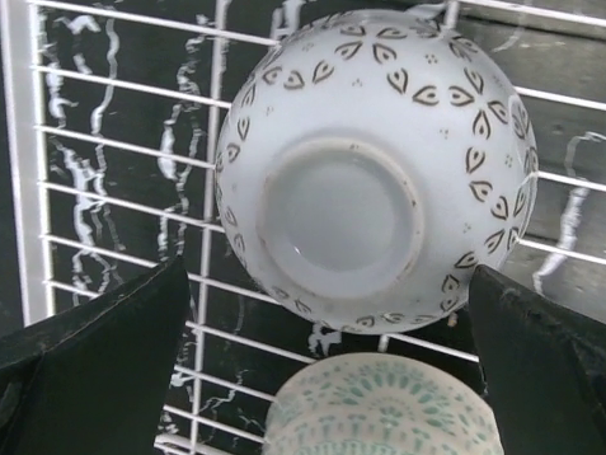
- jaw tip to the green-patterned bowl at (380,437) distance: 2.8 inches.
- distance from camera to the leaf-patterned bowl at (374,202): 5.2 inches.
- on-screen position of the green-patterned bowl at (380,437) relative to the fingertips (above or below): Below.
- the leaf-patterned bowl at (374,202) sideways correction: Right: 0.5 inches.
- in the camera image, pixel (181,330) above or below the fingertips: Below.
